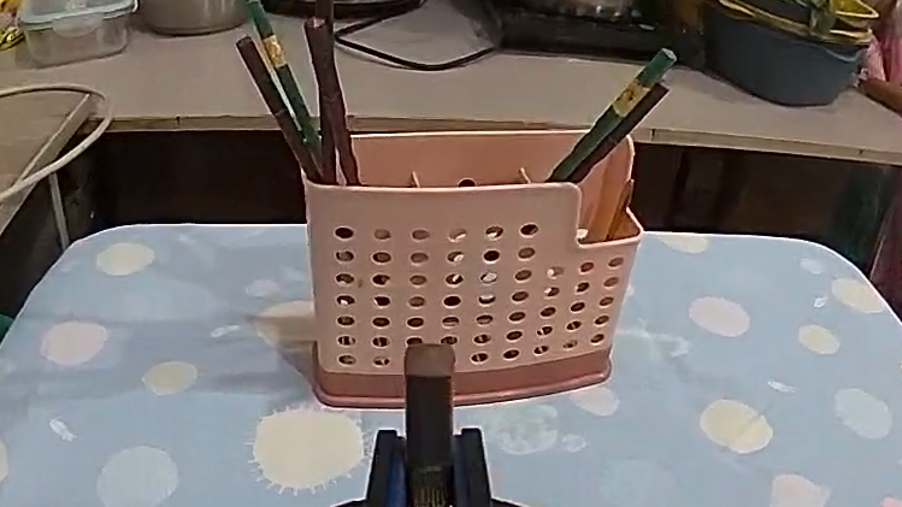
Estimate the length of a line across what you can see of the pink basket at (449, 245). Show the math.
True span ≈ 17.9 cm
Edge pixels: (312, 273), (634, 258)
Apparent span = √((634 - 312)² + (273 - 258)²) = 322 px
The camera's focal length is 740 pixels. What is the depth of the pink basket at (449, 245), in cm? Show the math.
Distance from the camera = focal length · true span / apparent span = 740 · 17.9 / 322 = 41.1 cm
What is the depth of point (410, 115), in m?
0.708
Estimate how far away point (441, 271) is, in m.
0.385
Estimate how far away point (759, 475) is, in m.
0.387
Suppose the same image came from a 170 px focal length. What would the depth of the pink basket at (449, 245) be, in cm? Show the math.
Distance from the camera = focal length · true span / apparent span = 170 · 17.9 / 322 = 9.5 cm
